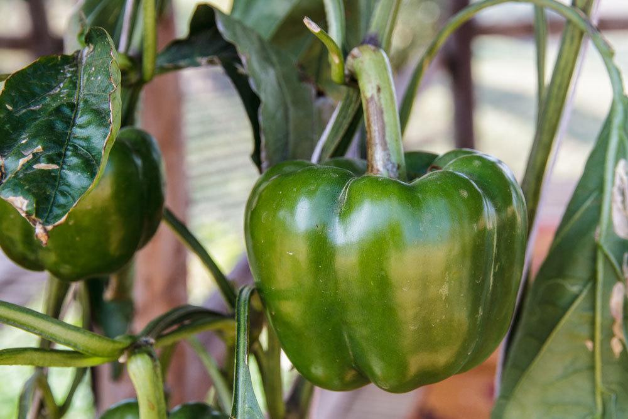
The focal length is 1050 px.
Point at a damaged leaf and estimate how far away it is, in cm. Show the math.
Position in the image: (275, 94)
Opposite edges: (227, 15), (305, 158)
Apparent size = √((305 - 227)² + (158 - 15)²) = 163 px
Real size ≈ 5.8 cm
Depth = focal length · real size / apparent size = 1050 · 5.8 / 163 = 37.4 cm
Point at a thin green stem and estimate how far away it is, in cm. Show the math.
Position in the image: (379, 111)
Opposite edges: (365, 44), (393, 178)
Apparent size = √((393 - 365)² + (178 - 44)²) = 137 px
Real size ≈ 4.2 cm
Depth = focal length · real size / apparent size = 1050 · 4.2 / 137 = 32.2 cm
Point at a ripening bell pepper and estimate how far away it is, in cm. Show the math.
Position in the image: (388, 259)
Opposite edges: (252, 272), (524, 247)
Apparent size = √((524 - 252)² + (272 - 247)²) = 273 px
Real size ≈ 8.2 cm
Depth = focal length · real size / apparent size = 1050 · 8.2 / 273 = 31.5 cm
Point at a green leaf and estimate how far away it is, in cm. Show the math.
Position in the image: (213, 53)
Opposite edges: (190, 21), (260, 166)
Apparent size = √((260 - 190)² + (166 - 21)²) = 161 px
Real size ≈ 5.8 cm
Depth = focal length · real size / apparent size = 1050 · 5.8 / 161 = 37.8 cm
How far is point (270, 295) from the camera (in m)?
0.325
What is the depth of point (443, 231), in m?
0.302
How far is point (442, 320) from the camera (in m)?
0.308
